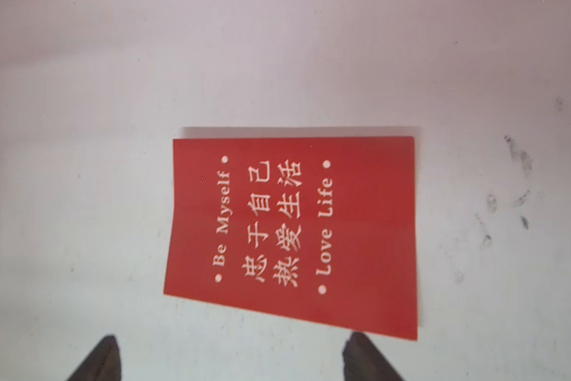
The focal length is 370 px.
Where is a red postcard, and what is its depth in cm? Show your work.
Position in the image: (292, 239)
Opposite edges: (171, 238), (415, 238)
Size in the image = 415 - 171 = 244 px
True size ≈ 14.5 cm
Depth = focal length · true size / size in the image = 370 · 14.5 / 244 = 22.0 cm
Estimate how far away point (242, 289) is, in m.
0.22
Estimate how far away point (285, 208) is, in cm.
21.9
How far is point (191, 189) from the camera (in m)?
0.24
